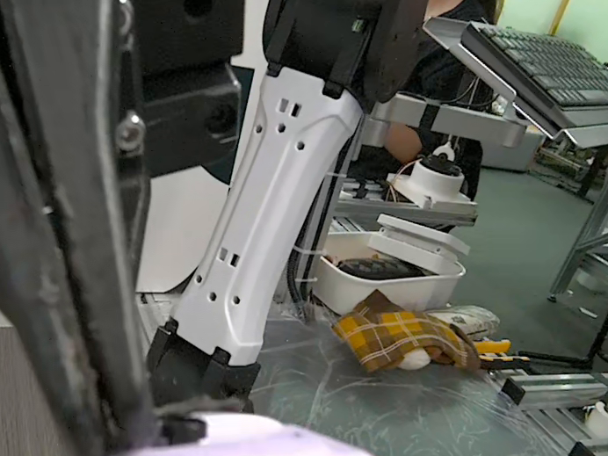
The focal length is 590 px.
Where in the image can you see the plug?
(181, 429)

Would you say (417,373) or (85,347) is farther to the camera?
(417,373)

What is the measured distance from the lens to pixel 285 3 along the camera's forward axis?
1.334 ft

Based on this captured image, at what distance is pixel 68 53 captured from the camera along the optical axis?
0.07 m

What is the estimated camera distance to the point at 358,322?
778mm

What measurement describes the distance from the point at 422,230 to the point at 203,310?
0.60 meters

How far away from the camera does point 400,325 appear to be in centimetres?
78.2

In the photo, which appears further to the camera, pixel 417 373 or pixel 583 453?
pixel 417 373

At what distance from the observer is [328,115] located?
1.319 ft

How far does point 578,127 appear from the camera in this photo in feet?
2.05

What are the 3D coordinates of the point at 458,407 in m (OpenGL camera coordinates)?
(0.182, -0.208, -0.741)

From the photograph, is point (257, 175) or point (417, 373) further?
point (417, 373)

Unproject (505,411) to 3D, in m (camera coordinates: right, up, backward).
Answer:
(0.242, -0.217, -0.763)

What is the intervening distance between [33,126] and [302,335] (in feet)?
2.40

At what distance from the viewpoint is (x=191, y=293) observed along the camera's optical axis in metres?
0.42

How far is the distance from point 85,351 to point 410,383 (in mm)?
731

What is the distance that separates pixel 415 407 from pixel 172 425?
2.245 feet

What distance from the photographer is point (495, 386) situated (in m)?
0.81
